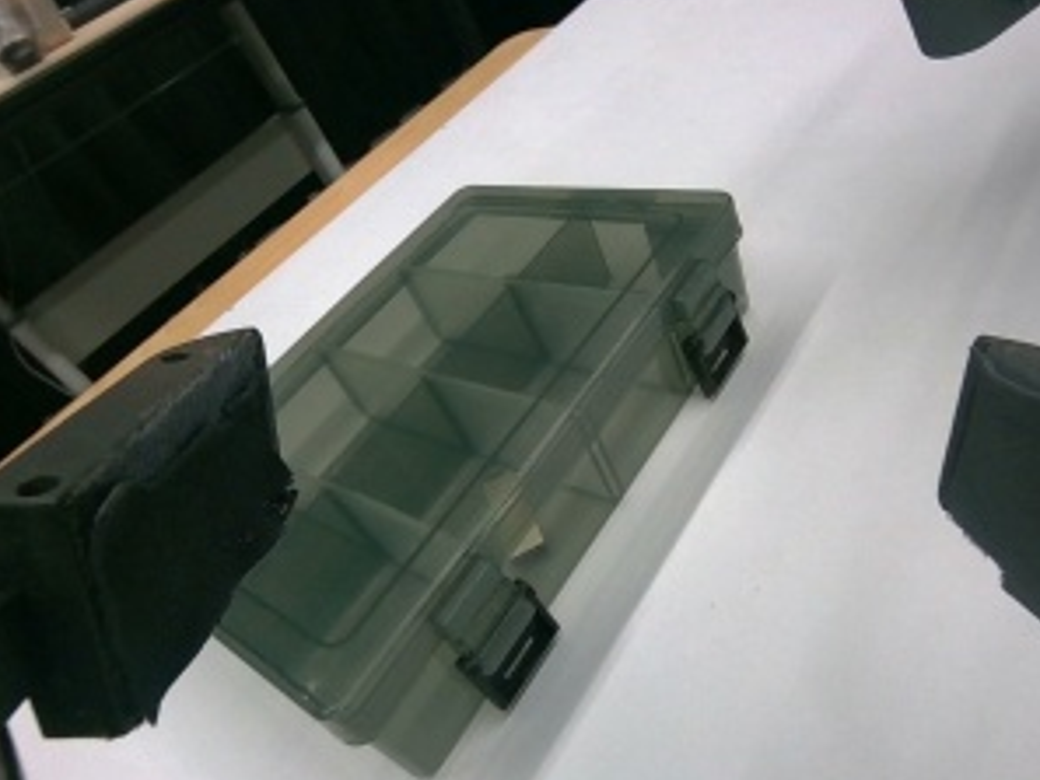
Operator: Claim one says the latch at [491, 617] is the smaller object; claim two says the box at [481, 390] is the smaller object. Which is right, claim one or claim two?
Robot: claim one
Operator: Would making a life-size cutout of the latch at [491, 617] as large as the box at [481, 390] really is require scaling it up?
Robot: yes
